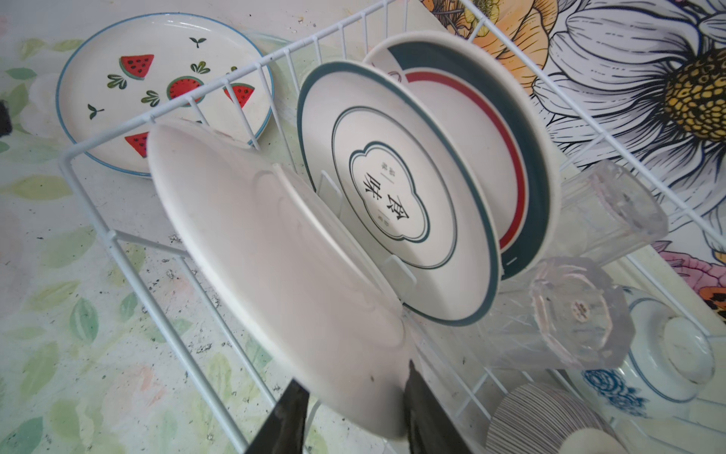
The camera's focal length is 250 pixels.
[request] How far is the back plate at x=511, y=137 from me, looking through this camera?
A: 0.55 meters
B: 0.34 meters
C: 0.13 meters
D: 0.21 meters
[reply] C
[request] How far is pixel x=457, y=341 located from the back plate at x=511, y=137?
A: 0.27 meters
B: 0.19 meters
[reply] B
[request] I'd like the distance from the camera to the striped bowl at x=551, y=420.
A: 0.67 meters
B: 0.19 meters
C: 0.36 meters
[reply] B
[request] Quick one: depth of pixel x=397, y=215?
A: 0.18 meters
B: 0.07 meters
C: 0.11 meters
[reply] A
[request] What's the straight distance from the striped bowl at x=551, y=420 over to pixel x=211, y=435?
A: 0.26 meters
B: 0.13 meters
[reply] A
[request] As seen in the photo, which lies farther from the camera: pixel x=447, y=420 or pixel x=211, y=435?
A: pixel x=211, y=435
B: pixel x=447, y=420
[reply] A
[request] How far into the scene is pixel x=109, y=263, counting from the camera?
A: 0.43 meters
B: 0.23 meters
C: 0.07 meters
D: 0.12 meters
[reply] B
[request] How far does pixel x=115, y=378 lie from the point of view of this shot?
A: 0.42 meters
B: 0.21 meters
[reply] B
